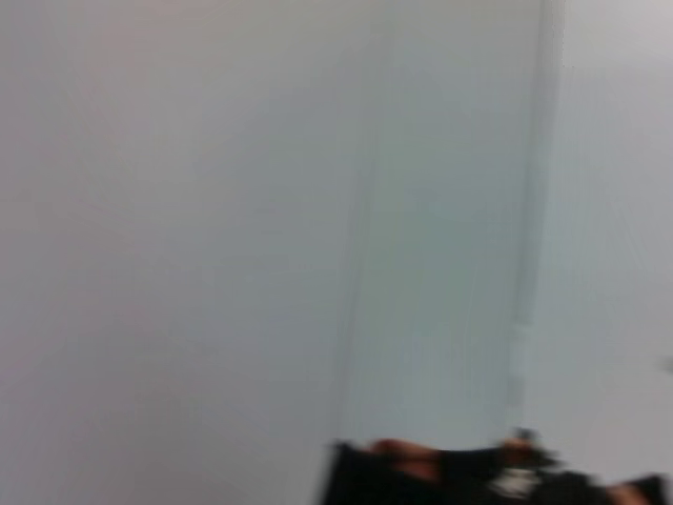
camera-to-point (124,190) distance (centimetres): 49.9
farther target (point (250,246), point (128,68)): point (250,246)
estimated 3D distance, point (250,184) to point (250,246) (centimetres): 5.8
